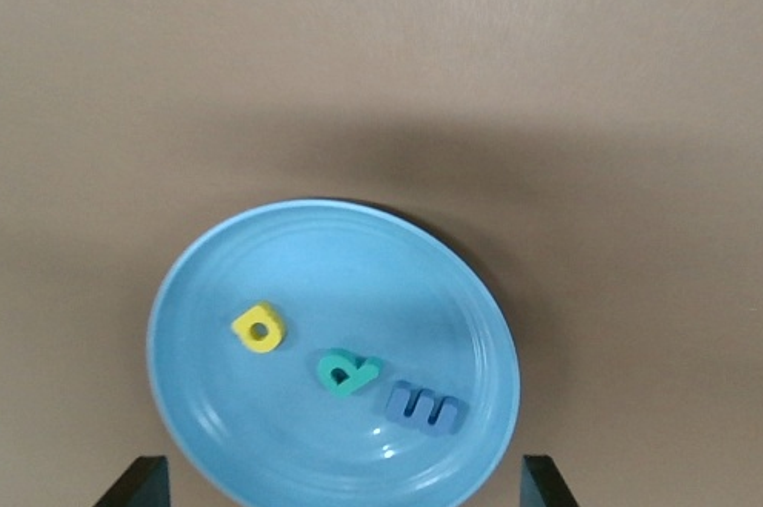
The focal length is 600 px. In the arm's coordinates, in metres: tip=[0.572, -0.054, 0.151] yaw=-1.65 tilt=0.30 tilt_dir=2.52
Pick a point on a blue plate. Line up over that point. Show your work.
Blue plate: at (357, 281)
Going straight down, the gripper lands at: (409, 265)
Gap right in the image ≈ -0.027 m
Gap up in the image ≈ -0.010 m
Image right, in the arm's axes = (cos(yaw), sin(yaw)) = (cos(-1.65), sin(-1.65)) = (-0.079, -0.997)
Image up, in the arm's axes = (-sin(yaw), cos(yaw)) = (0.997, -0.079)
Move = gap right · image right + gap up · image up = -0.027 · (-0.079, -0.997) + (-0.010) · (0.997, -0.079) = (-0.008, 0.028) m
Target = tip + move = (0.572, -0.054) + (-0.008, 0.028) = (0.564, -0.026) m
Distance to move = √((-0.008)² + 0.028²) = 0.029 m
Lined up already (within 0.02 m)? 0.029 ≥ 0.02, so no
